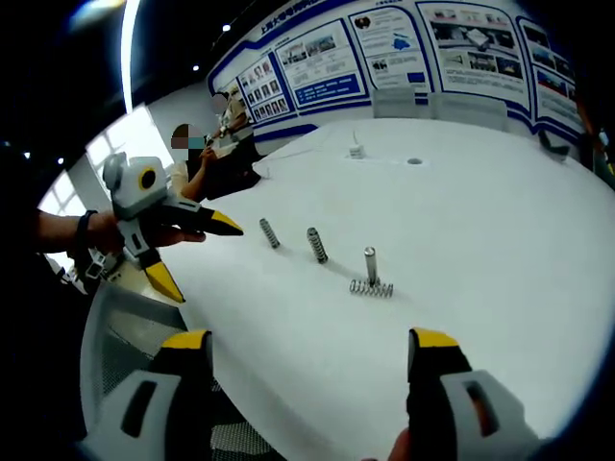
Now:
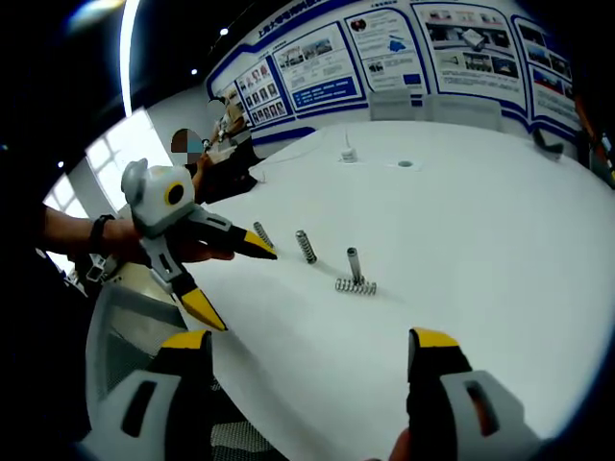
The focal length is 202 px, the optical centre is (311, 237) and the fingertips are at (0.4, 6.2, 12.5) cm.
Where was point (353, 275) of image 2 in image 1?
[368, 276]
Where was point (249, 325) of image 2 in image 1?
[253, 325]
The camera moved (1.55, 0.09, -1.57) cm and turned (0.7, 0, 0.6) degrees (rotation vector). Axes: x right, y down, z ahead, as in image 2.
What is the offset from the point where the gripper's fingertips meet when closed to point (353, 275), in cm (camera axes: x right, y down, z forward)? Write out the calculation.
Same point in image 1: (368, 276)
Lens distortion: small
Without the rotation = (368, 276) rotated by (-0.7, 0, -0.6) degrees = (369, 278)
Disparity in x = 369 − 353 = 16 px
Pixels from centre = 369 − 311 = 58 px
Depth = (focal length × move right − pixels from centre × move ahead) ÷ disparity = (202 × 1.55 − 58 × (-1.57)) ÷ 16 = (313.1 − (-91.06)) ÷ 16 = 404.16 ÷ 16 = 25.3 cm
Right of the camera ≈ 5.4 cm
Down from the camera ≈ 4.8 cm
Offset = (right, down, depth) − fingertips = (5.4, 4.8, 25.3) − (0.4, 6.2, 12.5) = (5.0, -1.4, 12.8) cm
Is that point where the fingertips would close? no
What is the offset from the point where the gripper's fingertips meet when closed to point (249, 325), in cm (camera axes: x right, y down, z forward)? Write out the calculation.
Same point in image 1: (253, 325)
Lens distortion: small
Without the rotation = (253, 325) rotated by (-0.7, 0, -0.6) degrees = (254, 329)
Disparity in x = 254 − 249 = 5 px, too small to triangulate
Depth ≈ 25.5 cm
Right of the camera ≈ -8.6 cm
Down from the camera ≈ 12.2 cm
Offset = (right, down, depth) − fingertips = (-8.6, 12.2, 25.5) − (0.4, 6.2, 12.5) = (-9.0, 6.0, 13.0) cm
Is that point where the fingertips would close? no
